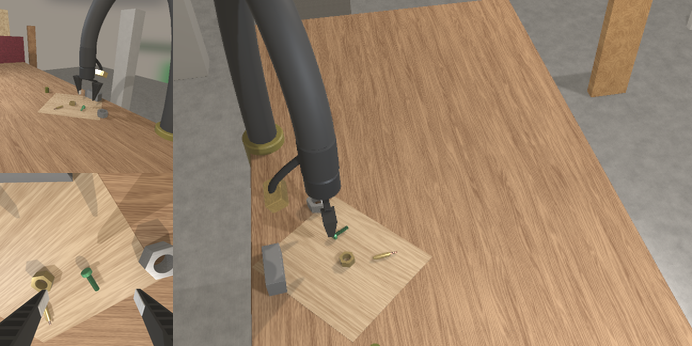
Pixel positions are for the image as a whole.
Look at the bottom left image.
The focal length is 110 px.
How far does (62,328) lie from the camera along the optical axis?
21.1 centimetres

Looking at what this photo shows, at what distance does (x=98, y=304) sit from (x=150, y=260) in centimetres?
10.7

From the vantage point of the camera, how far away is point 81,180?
112 millimetres

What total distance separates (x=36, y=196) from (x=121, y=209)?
3.59 inches

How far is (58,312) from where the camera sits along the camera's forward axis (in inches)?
7.57

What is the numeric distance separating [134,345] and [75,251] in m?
0.239

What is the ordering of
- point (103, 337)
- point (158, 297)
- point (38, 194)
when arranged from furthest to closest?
point (103, 337) → point (158, 297) → point (38, 194)

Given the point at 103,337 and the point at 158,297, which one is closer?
the point at 158,297

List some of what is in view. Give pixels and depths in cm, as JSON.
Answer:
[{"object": "plug", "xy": [47, 315], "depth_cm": 18.5}, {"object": "bolt", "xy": [87, 274], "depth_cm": 14.1}, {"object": "nut", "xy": [40, 284], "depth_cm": 16.2}]

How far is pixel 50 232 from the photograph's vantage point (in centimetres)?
13.5

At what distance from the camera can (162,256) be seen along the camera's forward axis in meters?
0.145

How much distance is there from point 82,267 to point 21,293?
0.106m

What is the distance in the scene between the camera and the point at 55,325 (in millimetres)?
208

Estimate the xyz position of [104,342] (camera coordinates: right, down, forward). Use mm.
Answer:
(37, 168, 228)

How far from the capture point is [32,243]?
0.142 m

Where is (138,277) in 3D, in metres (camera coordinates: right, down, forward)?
(0.075, 0.026, 0.159)

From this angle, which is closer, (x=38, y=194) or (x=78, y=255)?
(x=38, y=194)

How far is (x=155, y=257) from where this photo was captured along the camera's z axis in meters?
0.123
